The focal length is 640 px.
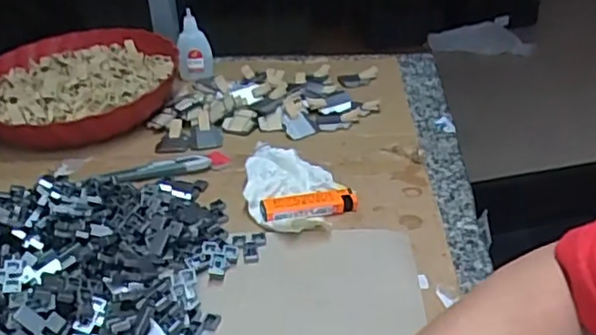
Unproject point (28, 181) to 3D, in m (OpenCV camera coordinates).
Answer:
(-0.265, 0.014, 0.629)

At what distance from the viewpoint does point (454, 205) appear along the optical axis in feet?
1.884

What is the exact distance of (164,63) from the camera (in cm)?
76.9

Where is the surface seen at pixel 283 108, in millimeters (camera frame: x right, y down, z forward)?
(-16, -64, 699)

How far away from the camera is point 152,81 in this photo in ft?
2.386

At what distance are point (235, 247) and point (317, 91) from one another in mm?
287

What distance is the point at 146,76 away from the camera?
2.416ft

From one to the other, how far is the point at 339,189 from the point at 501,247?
0.454 m

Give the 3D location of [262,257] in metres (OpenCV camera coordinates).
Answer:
(-0.028, 0.070, 0.499)

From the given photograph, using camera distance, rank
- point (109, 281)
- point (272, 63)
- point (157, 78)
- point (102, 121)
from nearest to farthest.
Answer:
point (109, 281) < point (102, 121) < point (157, 78) < point (272, 63)

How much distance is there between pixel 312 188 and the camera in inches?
22.28

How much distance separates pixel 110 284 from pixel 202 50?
0.414 m

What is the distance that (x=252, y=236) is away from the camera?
20.36 inches

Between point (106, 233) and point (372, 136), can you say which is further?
point (372, 136)

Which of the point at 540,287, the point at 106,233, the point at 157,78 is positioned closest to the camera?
the point at 540,287

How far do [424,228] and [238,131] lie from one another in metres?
0.249

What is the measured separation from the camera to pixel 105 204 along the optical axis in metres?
0.525

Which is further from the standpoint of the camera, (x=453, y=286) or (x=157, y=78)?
(x=157, y=78)

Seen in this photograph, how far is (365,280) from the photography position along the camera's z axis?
1.557 feet

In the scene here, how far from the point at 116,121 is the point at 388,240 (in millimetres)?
322

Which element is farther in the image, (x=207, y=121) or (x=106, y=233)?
(x=207, y=121)

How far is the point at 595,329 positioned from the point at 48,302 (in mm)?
334

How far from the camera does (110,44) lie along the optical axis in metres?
0.815
